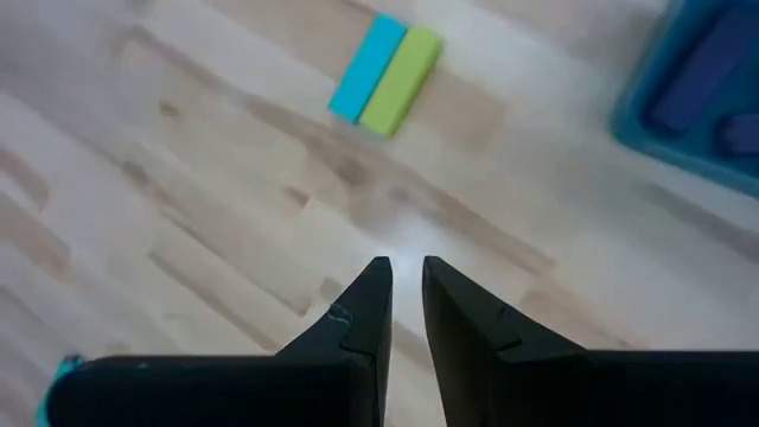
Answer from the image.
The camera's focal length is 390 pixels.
1. Length of the yellow-green block at pixel column 412, row 63 (longest side)?
1. 25 centimetres
2. 14 centimetres
3. 8 centimetres
4. 4 centimetres
3. 8 centimetres
2. Before I pick it up, is the yellow-green block at pixel column 412, row 63 wider than 3.6 centimetres?
1. No
2. Yes
1. No
3. Please estimate how far the cyan-blue block at pixel column 364, row 71 lies from the yellow-green block at pixel column 412, row 63.
1. 3 centimetres
2. 2 centimetres
1. 3 centimetres
